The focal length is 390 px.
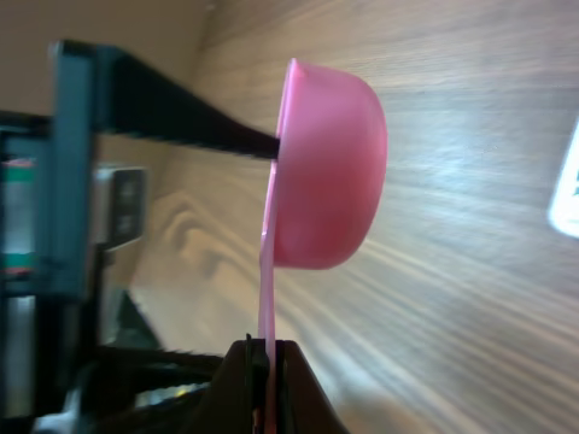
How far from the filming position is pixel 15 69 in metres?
0.619

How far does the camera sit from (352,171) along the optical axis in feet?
0.360

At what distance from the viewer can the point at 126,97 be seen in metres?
0.099

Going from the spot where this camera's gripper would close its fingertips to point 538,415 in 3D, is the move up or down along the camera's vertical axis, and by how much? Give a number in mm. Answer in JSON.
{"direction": "down", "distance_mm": 77}

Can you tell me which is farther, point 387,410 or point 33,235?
point 387,410

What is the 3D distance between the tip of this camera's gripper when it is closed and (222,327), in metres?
0.424

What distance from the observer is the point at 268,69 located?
0.547m

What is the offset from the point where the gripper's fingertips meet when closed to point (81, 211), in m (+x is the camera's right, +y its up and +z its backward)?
(-0.049, 0.036, -0.005)

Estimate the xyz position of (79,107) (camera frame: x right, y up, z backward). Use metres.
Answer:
(-0.052, 0.027, -0.093)

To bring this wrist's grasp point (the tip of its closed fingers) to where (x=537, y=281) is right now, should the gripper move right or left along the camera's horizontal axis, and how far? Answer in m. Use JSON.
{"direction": "right", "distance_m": 0.154}

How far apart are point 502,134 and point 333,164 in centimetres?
21.9

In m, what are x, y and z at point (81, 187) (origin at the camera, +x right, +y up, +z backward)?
(-0.054, 0.008, -0.098)

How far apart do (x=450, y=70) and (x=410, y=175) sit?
3.50 inches

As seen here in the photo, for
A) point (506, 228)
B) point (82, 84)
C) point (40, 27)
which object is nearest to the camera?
point (82, 84)

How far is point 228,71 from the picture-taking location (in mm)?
647

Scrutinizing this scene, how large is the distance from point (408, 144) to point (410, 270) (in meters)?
0.107

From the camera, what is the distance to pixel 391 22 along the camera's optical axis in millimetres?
381

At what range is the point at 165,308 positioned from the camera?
640mm

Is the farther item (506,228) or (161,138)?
(506,228)

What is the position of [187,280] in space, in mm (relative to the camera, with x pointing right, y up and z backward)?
(-160, -99, -603)

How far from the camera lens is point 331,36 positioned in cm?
45.1

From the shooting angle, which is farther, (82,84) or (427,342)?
(427,342)

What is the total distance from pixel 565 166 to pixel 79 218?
0.872ft

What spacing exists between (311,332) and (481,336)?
6.24 inches

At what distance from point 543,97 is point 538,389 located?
0.181 metres

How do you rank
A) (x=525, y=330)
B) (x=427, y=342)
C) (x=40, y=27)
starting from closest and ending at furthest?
(x=525, y=330)
(x=427, y=342)
(x=40, y=27)

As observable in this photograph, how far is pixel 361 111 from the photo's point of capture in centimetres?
11.2
